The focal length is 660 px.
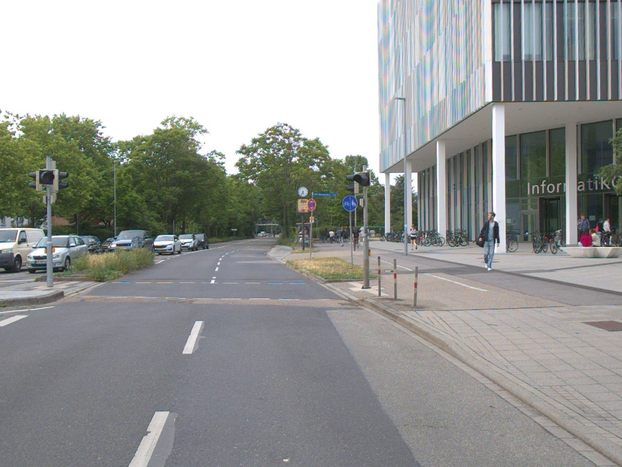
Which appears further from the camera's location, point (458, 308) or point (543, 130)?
point (543, 130)

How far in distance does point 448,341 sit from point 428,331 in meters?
1.03

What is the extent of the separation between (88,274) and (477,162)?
4289cm

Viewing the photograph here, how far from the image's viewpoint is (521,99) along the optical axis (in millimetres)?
36883

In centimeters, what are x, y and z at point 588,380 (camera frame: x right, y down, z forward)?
(284, 144, 685)

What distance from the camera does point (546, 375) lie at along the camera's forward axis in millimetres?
7137

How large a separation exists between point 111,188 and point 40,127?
14.8m

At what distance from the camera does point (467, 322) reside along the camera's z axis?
10.6 m

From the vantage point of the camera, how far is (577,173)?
45.9 meters

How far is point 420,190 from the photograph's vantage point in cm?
7879

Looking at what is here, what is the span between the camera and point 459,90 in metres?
43.3

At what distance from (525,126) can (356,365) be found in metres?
42.0

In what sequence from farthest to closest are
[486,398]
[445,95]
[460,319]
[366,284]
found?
1. [445,95]
2. [366,284]
3. [460,319]
4. [486,398]

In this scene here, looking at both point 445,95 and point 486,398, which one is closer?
point 486,398

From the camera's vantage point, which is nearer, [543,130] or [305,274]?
[305,274]

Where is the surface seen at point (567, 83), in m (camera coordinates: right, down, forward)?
(14.35, -8.01, 37.25)

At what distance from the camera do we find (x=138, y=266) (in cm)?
2757

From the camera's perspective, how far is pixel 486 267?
2394cm

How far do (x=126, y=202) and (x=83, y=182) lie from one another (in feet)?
22.6

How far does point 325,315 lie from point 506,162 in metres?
27.6

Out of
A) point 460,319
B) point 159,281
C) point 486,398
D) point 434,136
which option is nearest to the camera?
point 486,398

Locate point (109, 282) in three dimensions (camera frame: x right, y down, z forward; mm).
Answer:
(-6451, 1494, 20731)

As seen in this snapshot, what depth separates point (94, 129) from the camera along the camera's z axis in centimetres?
7482
